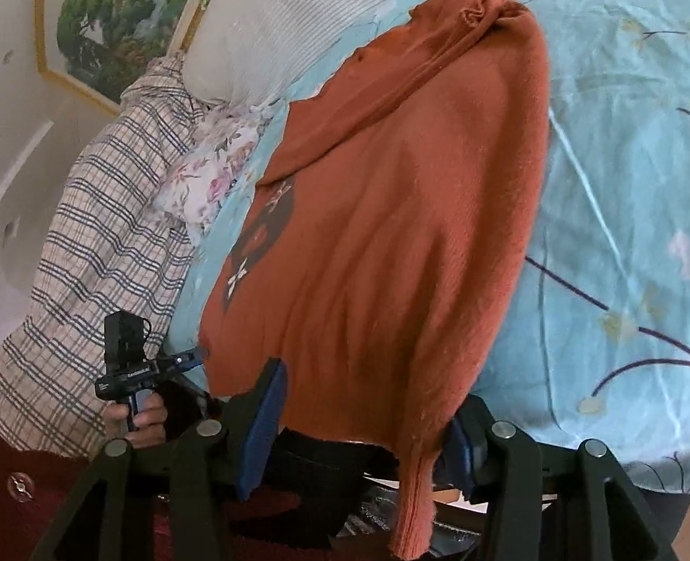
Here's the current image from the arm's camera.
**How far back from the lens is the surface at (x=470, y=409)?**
8.9 cm from the camera.

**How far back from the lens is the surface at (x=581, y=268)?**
8.7 cm from the camera.

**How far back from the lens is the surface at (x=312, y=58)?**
66.8 cm from the camera.

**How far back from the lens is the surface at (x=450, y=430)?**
8.6 cm from the camera.

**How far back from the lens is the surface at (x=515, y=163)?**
10.9 cm from the camera.

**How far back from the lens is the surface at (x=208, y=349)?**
38.9 cm from the camera.

